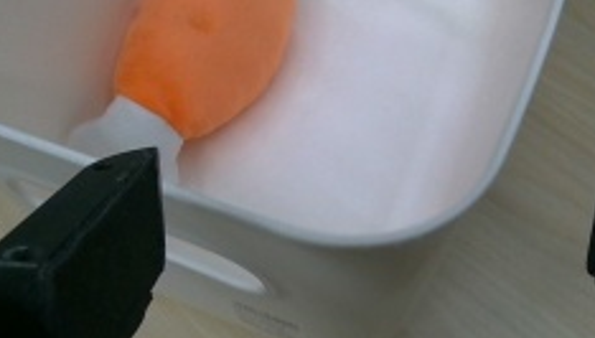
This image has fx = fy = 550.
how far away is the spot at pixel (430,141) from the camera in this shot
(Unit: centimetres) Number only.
28.8
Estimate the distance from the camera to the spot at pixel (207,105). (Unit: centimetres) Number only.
26.2
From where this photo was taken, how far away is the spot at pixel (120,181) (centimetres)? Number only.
8.2
